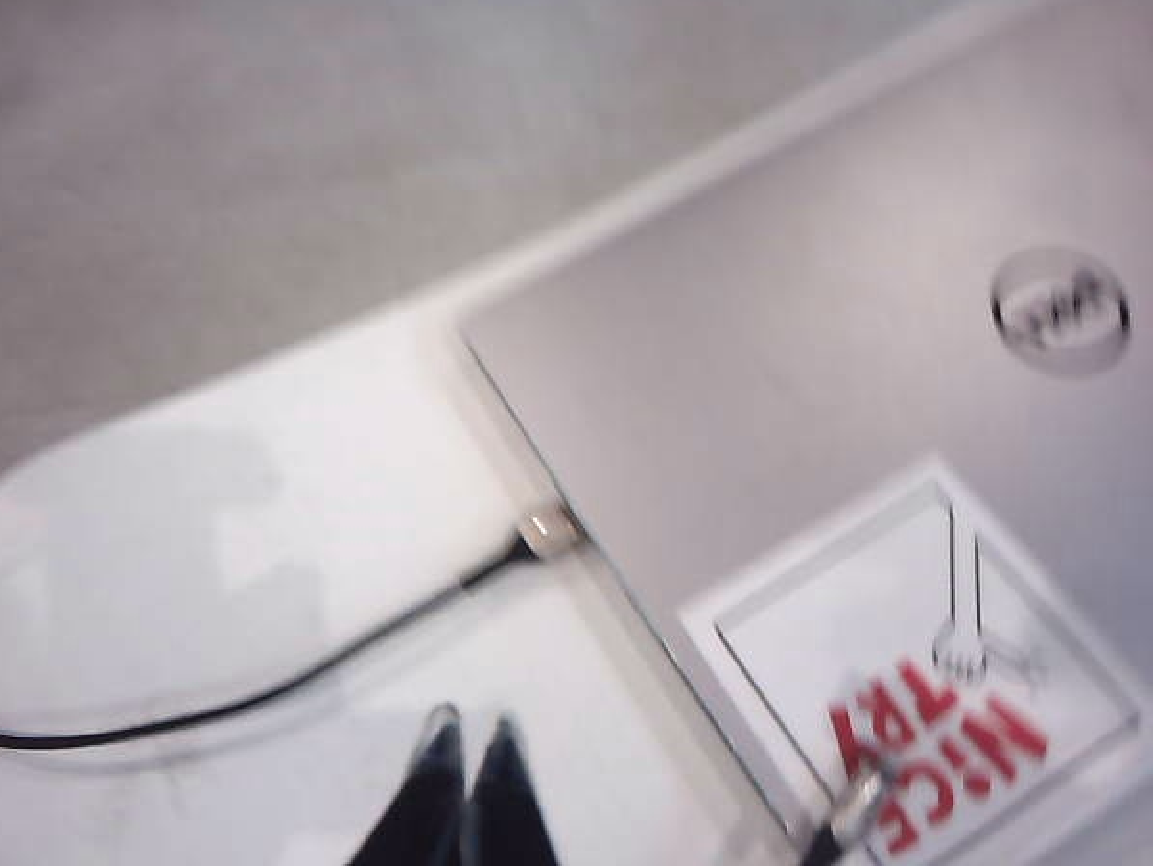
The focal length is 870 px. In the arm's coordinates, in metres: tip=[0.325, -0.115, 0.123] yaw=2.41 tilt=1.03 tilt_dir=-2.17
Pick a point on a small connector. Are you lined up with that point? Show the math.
Small connector: at (543, 530)
Where the gripper would land if it went straight down: (645, 843)
Error right in the image ≈ -0.027 m
Error up in the image ≈ 0.086 m
Image right, in the arm's axes = (cos(yaw), sin(yaw)) = (cos(2.41), sin(2.41)) = (-0.744, 0.668)
Image up, in the arm's axes = (-sin(yaw), cos(yaw)) = (-0.668, -0.744)
Move = error right · image right + error up · image up = -0.027 · (-0.744, 0.668) + 0.086 · (-0.668, -0.744) = (-0.037, -0.082) m
Goal = tip + move = (0.325, -0.115) + (-0.037, -0.082) = (0.288, -0.197) m
Distance to move = √((-0.037)² + (-0.082)²) = 0.090 m
Lined up (within 0.02 m)? 0.090 ≥ 0.02, so no
